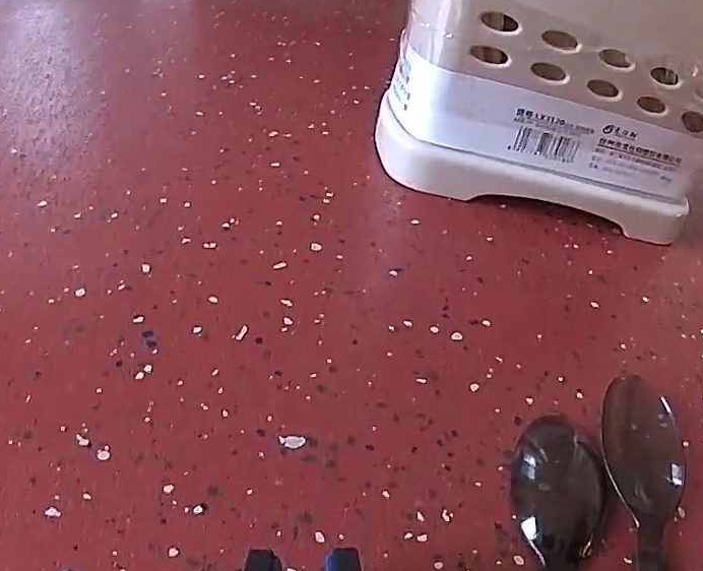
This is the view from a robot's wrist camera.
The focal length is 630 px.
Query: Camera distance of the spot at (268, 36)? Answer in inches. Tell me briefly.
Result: Maybe 15.6 inches.
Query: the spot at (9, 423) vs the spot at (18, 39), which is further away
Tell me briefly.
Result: The farther one is the spot at (18, 39).
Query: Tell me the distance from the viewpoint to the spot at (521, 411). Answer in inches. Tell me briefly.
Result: 7.3 inches or so.
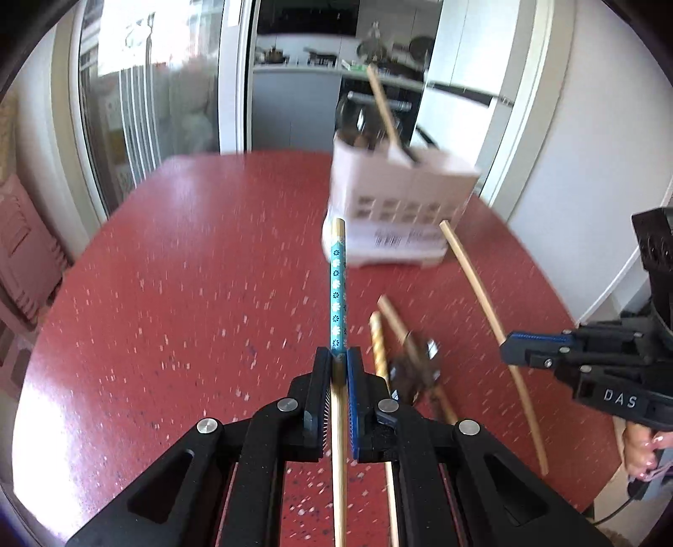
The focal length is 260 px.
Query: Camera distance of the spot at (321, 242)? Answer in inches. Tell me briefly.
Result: Maybe 12.4 inches.
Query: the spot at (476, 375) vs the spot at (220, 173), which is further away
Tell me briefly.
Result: The farther one is the spot at (220, 173).
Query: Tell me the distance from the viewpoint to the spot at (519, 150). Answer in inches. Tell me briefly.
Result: 16.4 inches or so.
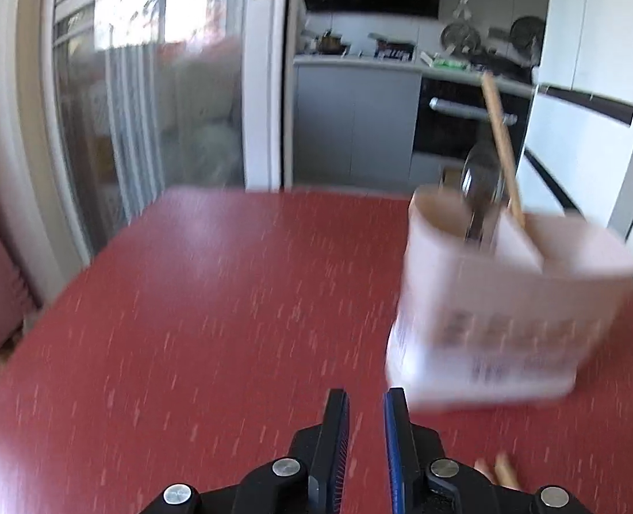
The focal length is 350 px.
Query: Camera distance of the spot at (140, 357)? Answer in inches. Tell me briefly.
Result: Maybe 10.7 inches.
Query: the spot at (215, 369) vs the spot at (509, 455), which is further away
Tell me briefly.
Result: The farther one is the spot at (215, 369).
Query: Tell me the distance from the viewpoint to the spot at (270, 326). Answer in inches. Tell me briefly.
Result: 12.0 inches or so.
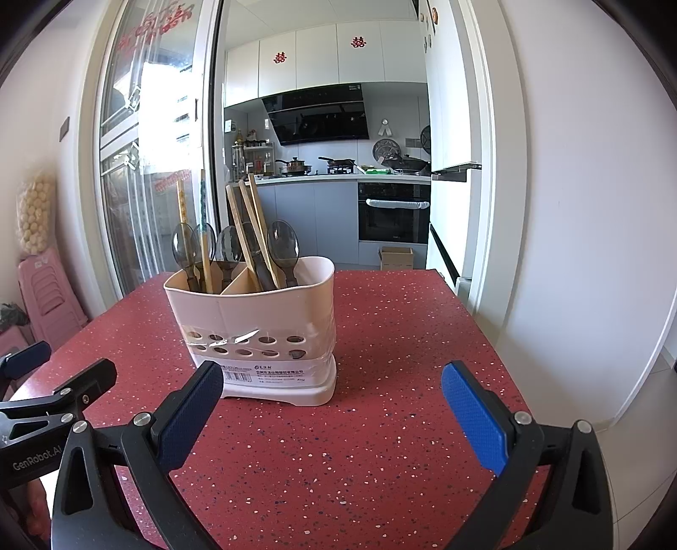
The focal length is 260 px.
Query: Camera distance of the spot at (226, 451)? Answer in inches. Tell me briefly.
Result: Maybe 7.4 inches.
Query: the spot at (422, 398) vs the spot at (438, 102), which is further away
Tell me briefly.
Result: The farther one is the spot at (438, 102).
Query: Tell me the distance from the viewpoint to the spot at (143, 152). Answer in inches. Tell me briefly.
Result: 22.9 inches or so.
